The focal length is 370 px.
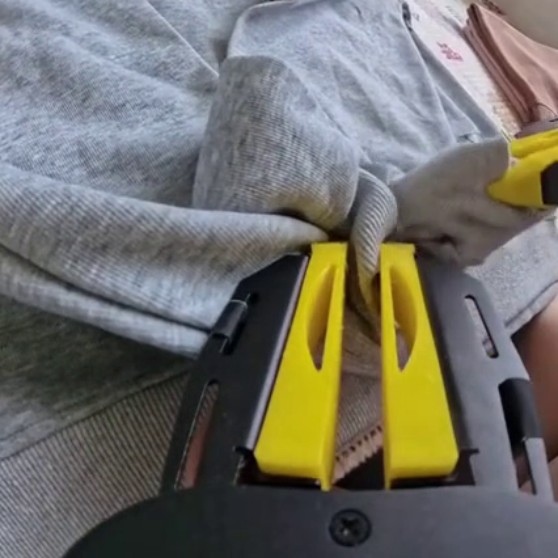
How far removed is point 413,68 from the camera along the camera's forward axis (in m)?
0.379

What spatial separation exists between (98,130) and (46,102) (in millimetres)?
45

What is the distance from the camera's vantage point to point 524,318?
0.912 ft

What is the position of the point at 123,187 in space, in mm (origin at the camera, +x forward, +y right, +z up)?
(196, -88, 48)

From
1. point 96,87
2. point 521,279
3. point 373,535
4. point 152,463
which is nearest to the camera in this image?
point 373,535

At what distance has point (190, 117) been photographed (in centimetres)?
22.9

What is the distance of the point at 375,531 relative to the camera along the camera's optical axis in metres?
0.049

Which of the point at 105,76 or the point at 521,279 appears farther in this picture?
the point at 521,279

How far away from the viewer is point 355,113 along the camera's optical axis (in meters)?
0.302

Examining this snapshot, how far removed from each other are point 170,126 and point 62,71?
9.0 cm

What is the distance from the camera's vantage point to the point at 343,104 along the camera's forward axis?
0.301 meters

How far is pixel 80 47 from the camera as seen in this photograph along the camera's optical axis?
0.705ft

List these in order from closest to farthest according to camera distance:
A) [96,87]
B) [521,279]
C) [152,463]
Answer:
[152,463], [96,87], [521,279]

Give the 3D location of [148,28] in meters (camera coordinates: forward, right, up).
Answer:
(0.248, -0.115, 0.193)

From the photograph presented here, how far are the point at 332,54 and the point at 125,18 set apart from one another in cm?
20.2

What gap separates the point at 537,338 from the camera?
287mm

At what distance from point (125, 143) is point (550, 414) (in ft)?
1.293

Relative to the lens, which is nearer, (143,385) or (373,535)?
(373,535)

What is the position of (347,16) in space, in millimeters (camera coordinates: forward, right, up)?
(387, 73, 332)

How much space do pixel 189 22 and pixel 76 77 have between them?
122mm

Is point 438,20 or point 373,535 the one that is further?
point 438,20

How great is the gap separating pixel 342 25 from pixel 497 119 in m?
0.317

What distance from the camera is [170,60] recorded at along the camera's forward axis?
0.801 ft
